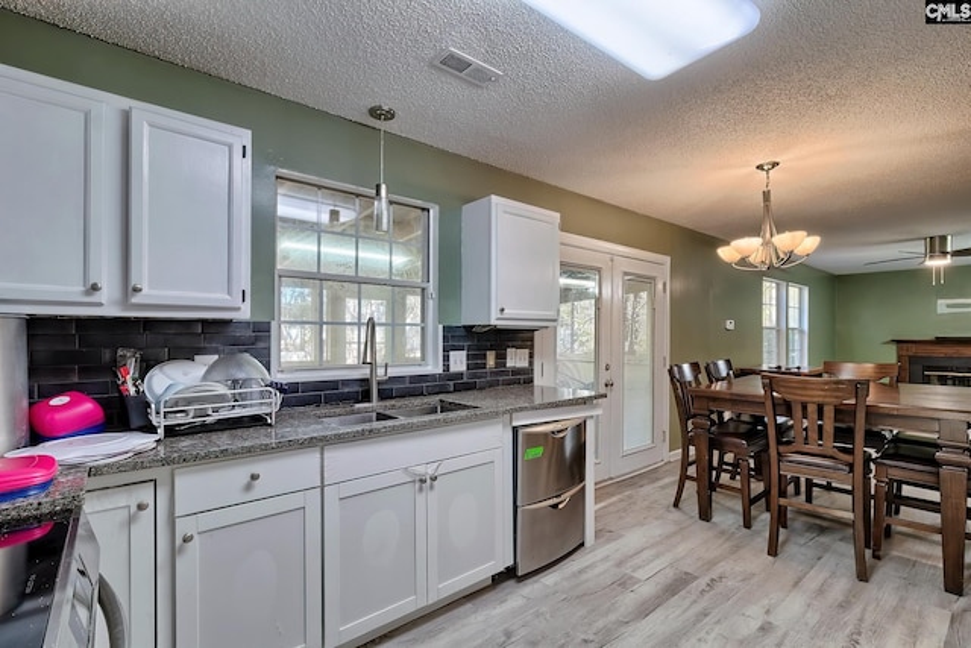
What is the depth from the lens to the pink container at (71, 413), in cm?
158.8
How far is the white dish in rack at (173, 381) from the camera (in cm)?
180.7
